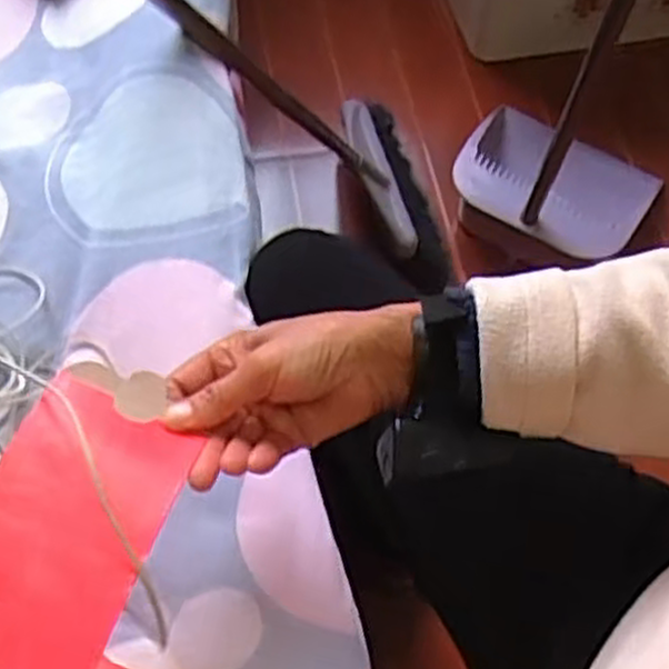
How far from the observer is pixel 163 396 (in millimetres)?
455

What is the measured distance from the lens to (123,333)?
0.580 meters

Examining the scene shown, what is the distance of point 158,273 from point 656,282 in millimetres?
316

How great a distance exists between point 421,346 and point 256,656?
0.648 ft

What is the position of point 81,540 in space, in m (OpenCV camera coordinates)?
(-0.114, 0.092, 0.397)

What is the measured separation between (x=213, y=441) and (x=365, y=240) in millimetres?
589

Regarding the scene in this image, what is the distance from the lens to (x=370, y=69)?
1.227m

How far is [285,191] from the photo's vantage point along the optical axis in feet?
3.928

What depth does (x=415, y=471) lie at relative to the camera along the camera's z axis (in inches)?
17.23

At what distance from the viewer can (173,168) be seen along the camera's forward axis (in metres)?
0.627

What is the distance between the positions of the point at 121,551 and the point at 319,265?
1.014 feet

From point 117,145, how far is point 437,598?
0.385 m

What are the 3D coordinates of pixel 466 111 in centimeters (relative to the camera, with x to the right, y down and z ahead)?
(19.8, -33.5, 129.3)

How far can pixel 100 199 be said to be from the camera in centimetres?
61.7

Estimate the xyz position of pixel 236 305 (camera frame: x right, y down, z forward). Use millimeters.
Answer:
(-66, -20, 587)

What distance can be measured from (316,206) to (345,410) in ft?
2.616

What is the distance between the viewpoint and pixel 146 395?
1.487ft

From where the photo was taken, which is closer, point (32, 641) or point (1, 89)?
point (32, 641)

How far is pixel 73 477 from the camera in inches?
16.32
